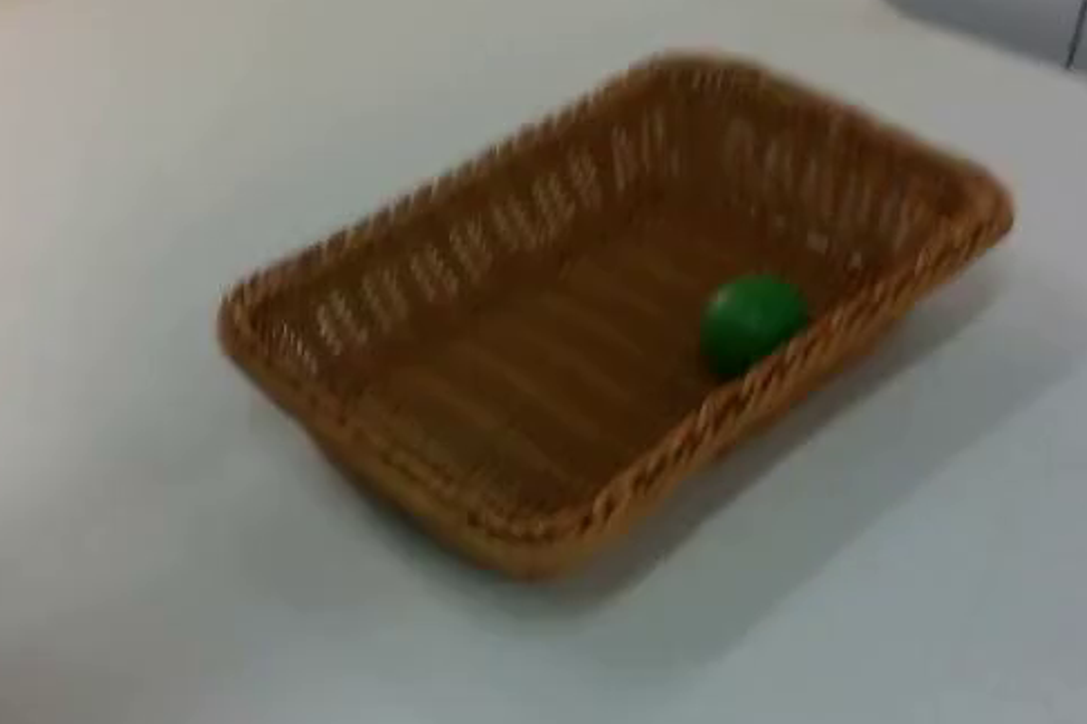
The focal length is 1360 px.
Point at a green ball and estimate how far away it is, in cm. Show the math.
Pixel: (754, 313)
Endpoints: (702, 353), (791, 286)
Size in pixels = √((791 − 702)² + (353 − 286)²) = 111 px
Physical size ≈ 4.3 cm
Depth = focal length × physical size ÷ size in pixels = 1360 × 4.3 ÷ 111 = 52.7 cm
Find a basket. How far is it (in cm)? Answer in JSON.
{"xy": [481, 347], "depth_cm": 59.4}
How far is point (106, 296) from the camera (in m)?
0.65
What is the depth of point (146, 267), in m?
0.67
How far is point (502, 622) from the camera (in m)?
0.50
